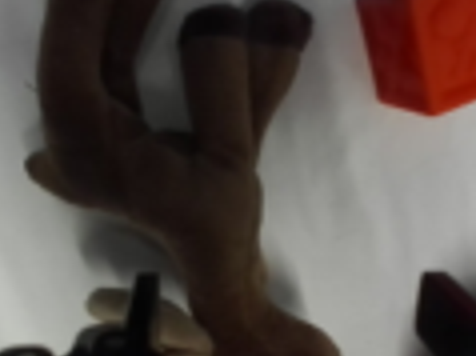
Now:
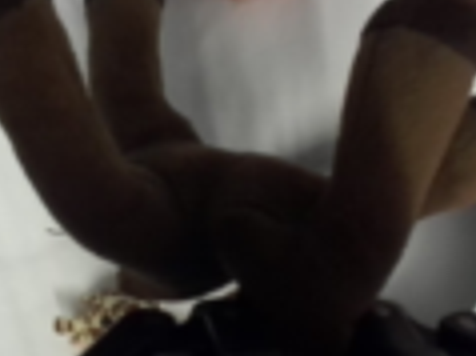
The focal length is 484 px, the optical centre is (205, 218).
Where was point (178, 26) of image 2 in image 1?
[313, 147]
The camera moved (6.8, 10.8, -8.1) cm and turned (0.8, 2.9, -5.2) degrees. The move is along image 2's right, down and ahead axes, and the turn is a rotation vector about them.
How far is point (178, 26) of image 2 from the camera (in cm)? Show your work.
Same point in image 1: (313, 147)
Lens distortion: small
Without the rotation = (313, 147) rotated by (-0.8, -2.9, 5.2) degrees = (293, 163)
Disparity in y = 163 - 26 = 137 px
Pixels from centre = 163 - 218 = -55 px
Depth = (focal length * move down - pixels from centre * move ahead) / disparity = (484 * 10.8 - (-55) * (-8.1)) / 137 = (5227.2 - 445.5) / 137 = 4781.7 / 137 = 34.9 cm
